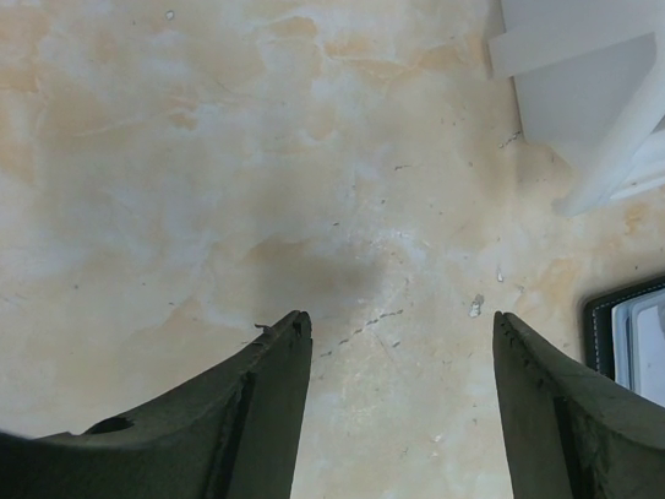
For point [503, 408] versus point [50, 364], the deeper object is point [50, 364].
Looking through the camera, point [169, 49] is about 16.0 cm away.
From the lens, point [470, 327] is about 19.8 cm away.
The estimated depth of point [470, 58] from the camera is 18.5 cm.
